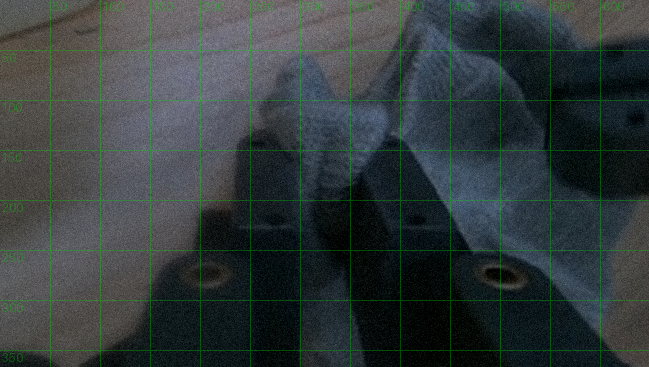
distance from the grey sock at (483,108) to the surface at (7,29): 9.4cm
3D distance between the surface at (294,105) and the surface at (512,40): 4.4cm
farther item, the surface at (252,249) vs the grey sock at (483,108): the grey sock at (483,108)
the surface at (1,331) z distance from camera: 9.7cm
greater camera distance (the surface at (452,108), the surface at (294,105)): the surface at (452,108)
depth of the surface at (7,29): 11.3cm
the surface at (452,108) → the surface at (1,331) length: 9.0cm
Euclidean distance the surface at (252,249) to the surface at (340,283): 2.4cm
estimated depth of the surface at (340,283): 9.9cm
